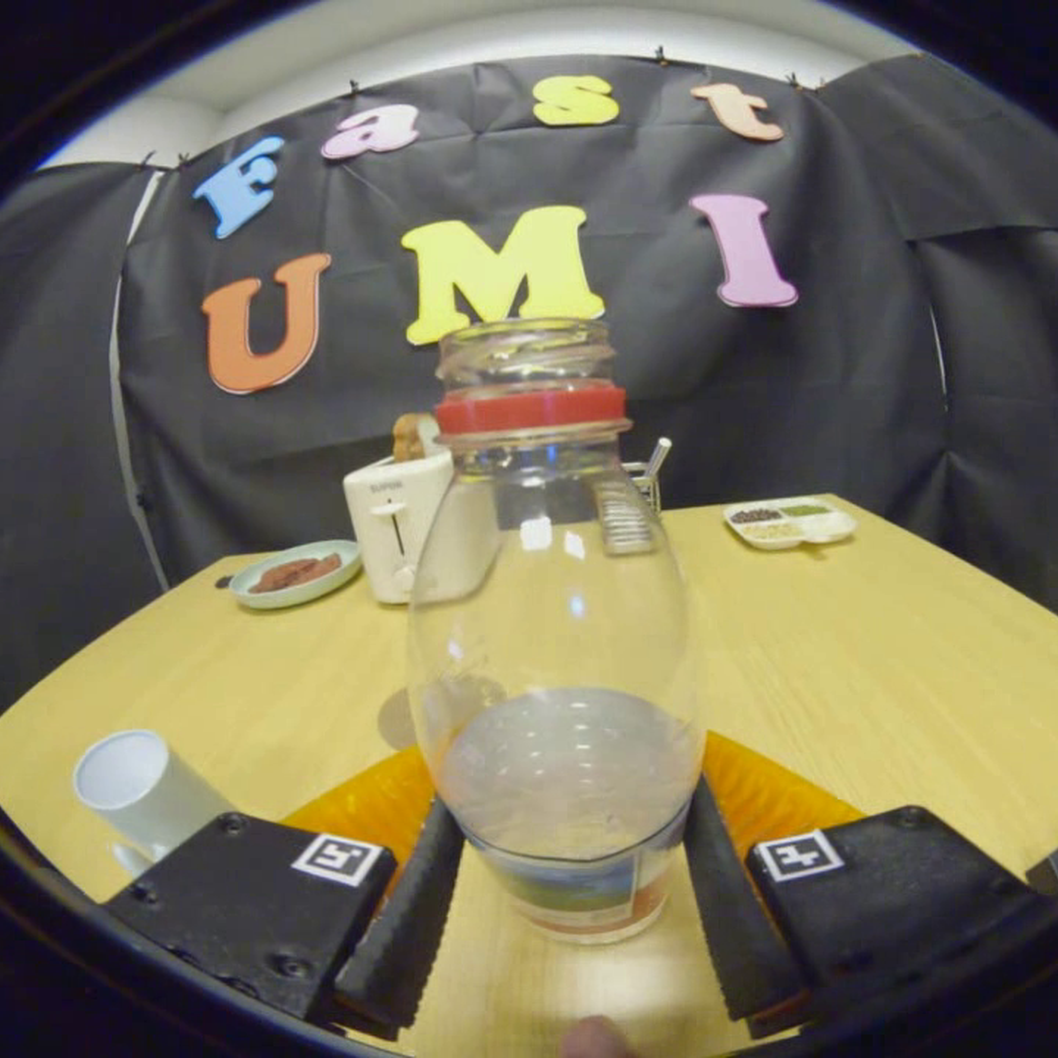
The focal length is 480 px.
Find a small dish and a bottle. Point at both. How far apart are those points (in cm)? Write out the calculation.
Small dish: at (265, 600), depth ≈ 51.3 cm
Bottle: at (551, 659), depth ≈ 8.1 cm
Offset across the image ≈ 38.0 cm
Depth offset = 51.3 − 8.1 = 43.2 cm
Total distance = √(offset across the image² + depth offset²) = √(38.0² + 43.2²) = 57.5 cm
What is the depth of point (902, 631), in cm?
32.6
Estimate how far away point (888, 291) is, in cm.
64.8
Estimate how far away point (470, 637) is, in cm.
8.3
